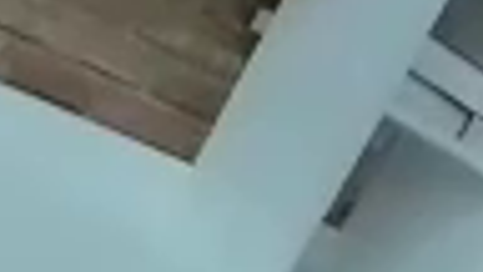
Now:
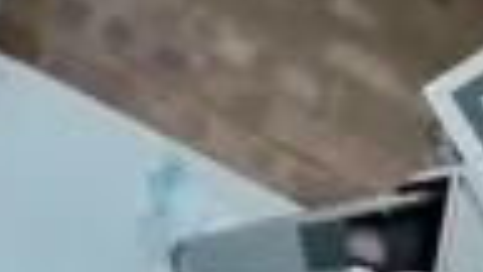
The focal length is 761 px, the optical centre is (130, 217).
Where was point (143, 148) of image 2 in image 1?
out of view
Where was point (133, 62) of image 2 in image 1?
out of view
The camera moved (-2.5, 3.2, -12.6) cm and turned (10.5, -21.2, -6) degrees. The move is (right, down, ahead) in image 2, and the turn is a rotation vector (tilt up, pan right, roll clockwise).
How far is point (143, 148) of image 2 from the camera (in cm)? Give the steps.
Same point in image 1: out of view, so can't triangulate
Estimated depth: about 91.8 cm
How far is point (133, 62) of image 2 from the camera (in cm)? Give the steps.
Same point in image 1: out of view, so can't triangulate
Estimated depth: about 96.2 cm
